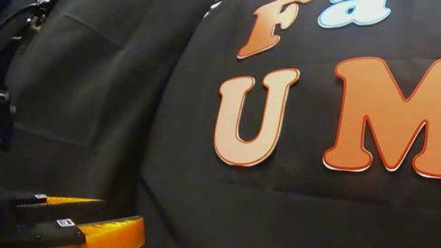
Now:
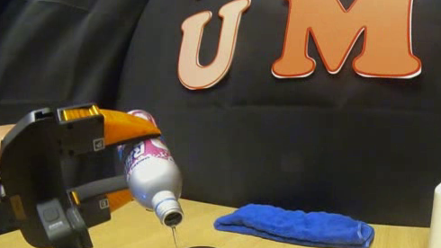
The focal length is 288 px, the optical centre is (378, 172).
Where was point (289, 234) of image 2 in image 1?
out of view
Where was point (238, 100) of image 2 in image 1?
[284, 185]
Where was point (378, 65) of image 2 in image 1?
[439, 165]
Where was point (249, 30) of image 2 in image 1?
[297, 107]
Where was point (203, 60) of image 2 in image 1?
[244, 134]
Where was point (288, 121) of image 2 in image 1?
[339, 213]
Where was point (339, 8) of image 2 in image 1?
[399, 96]
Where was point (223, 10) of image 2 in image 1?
[268, 79]
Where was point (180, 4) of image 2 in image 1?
[218, 61]
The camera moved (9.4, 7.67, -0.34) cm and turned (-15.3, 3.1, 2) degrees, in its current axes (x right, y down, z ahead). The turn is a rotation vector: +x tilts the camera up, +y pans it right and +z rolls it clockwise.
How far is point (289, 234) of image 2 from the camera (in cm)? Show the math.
Same point in image 1: out of view, so can't triangulate
Depth ≈ 57.6 cm
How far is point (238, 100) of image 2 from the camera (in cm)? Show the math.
Same point in image 1: (284, 185)
Lens distortion: too large to triangulate
Depth ≈ 69.1 cm
